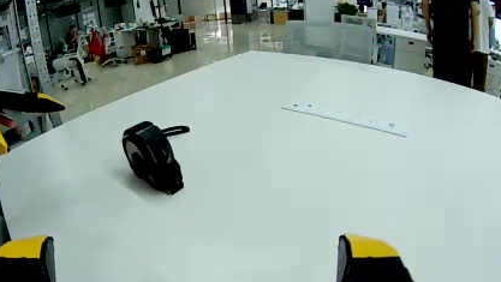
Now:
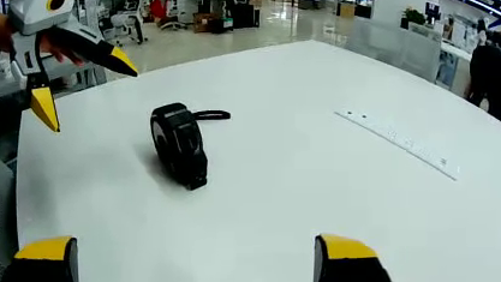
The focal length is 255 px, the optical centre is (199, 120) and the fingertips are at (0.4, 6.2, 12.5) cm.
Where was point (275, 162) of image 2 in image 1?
[241, 158]
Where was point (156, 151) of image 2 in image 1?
[131, 168]
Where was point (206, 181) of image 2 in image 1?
[183, 185]
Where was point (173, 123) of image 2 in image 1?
[145, 137]
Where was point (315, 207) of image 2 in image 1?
[291, 195]
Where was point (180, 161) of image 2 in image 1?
[157, 171]
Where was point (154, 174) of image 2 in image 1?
[134, 188]
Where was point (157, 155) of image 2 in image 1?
[133, 171]
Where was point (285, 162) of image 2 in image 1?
[249, 156]
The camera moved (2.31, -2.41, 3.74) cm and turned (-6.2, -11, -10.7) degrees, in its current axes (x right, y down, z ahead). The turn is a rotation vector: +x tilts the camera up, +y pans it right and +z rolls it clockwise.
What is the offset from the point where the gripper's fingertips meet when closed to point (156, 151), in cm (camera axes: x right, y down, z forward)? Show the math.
In image 1: (131, 168)
Lens distortion: too large to triangulate
Depth by eye ≈ 35.7 cm
Right of the camera ≈ -6.0 cm
Down from the camera ≈ 4.5 cm
From the fingertips = (right, down, depth) − fingertips = (-6.0, 4.5, 35.7) − (0.4, 6.2, 12.5) = (-6.4, -1.7, 23.2) cm
Would closing now pinch that exact spot? no
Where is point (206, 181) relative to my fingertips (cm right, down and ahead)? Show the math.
In image 1: (183, 185)
Lens distortion: small
Corrected for the turn = (183, 185) rotated by (6.2, 11, 10.7) degrees = (223, 157)
Disparity in y = 157 − 181 = -24 px
Pixels from centre = 157 − 120 = 37 px
Depth = (focal length × move down − pixels from centre × move ahead) ÷ disparity = (255 × (-2.41) − 37 × 3.74) ÷ (-24) = (-614.55 − 138.38) ÷ (-24) = -752.93 ÷ (-24) = 31.4 cm
Right of the camera ≈ 0.9 cm
Down from the camera ≈ 7.8 cm
From the fingertips = (right, down, depth) − fingertips = (0.9, 7.8, 31.4) − (0.4, 6.2, 12.5) = (0.5, 1.6, 18.9) cm
Would closing now pinch that exact spot? no
